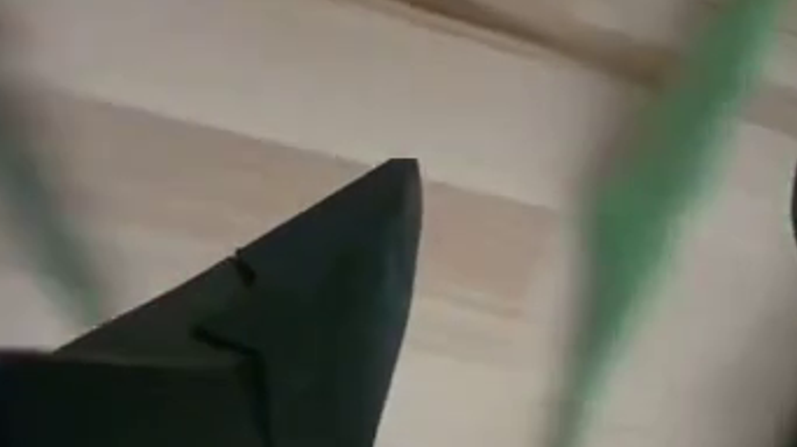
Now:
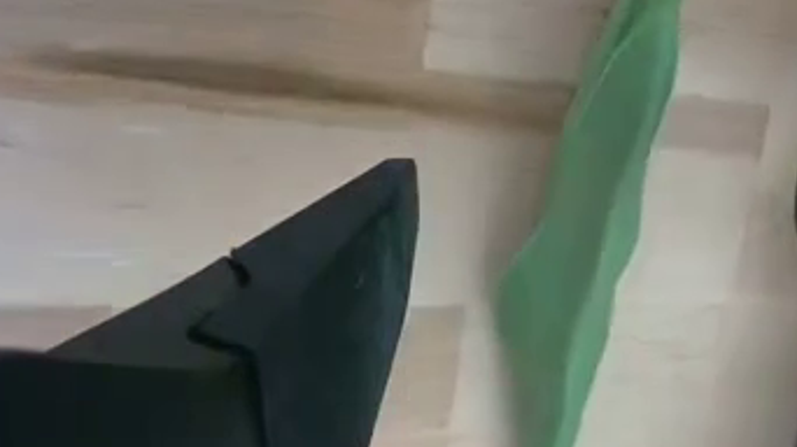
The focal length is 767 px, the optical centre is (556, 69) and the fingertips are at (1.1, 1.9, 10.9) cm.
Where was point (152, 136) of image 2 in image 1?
[366, 31]
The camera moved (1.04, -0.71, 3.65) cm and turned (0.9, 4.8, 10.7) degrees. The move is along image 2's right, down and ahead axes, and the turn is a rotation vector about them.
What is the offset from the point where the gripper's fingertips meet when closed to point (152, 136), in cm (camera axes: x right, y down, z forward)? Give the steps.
Match in image 1: (366, 31)
Lens distortion: small
Corrected for the turn = (366, 31) rotated by (-0.9, -4.8, -10.7) degrees = (294, 85)
Parallax in x = 294 − 152 = 142 px
Pixels from centre = 294 − 556 = -262 px
Depth = (focal length × move right − pixels from centre × move ahead) ÷ parallax = (767 × 1.04 − (-262) × 3.65) ÷ 142 = (797.68 − (-956.3)) ÷ 142 = 1753.98 ÷ 142 = 12.4 cm
Right of the camera = (x − centre x) × depth ÷ focal length = (152 − 556) × 12.4 ÷ 767 = -6.5 cm
Down from the camera = (y − centre y) × depth ÷ focal length = (136 − 69) × 12.4 ÷ 767 = 1.1 cm
Offset = (right, down, depth) − fingertips = (-6.5, 1.1, 12.4) − (1.1, 1.9, 10.9) = (-7.6, -0.8, 1.5) cm
Would the fingertips close on that exact spot? no
